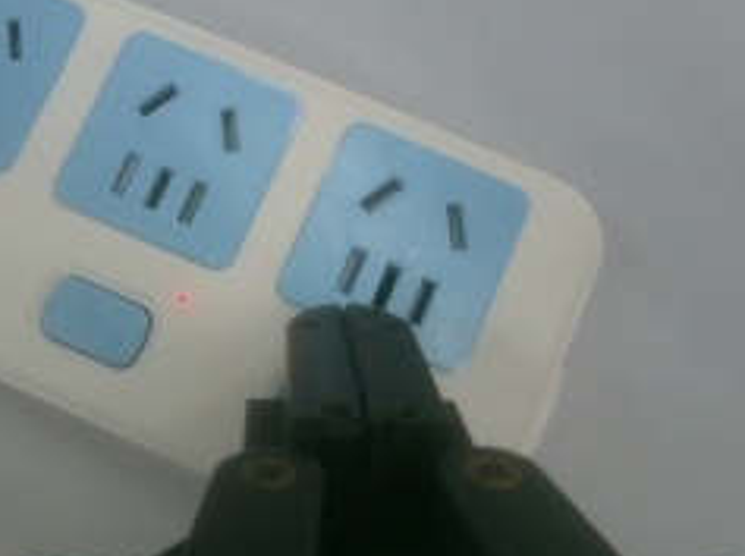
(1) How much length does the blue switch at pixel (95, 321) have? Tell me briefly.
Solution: Looks like 0.7 inches.
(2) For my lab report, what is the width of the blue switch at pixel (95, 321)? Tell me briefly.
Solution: Close to 0.4 inches.
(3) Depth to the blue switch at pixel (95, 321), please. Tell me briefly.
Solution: It's 4.6 inches away.
